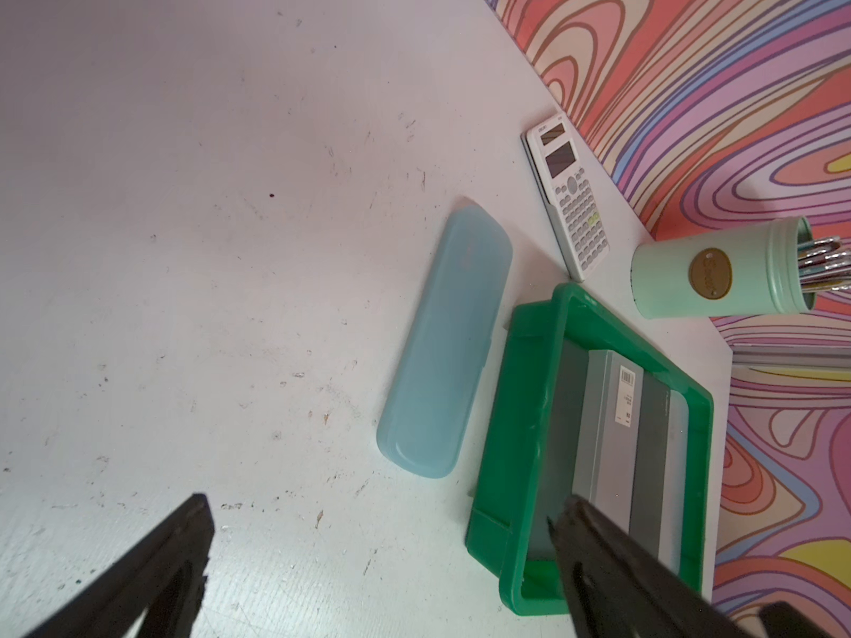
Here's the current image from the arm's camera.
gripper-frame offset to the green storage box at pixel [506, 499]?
The gripper should go 10.1 cm to the right, 16.9 cm down and 13.3 cm forward.
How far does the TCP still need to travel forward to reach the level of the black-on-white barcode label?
Approximately 26.0 cm.
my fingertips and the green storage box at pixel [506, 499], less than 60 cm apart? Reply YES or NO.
YES.
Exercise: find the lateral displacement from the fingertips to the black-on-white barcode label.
From here, 27.2 cm to the right.
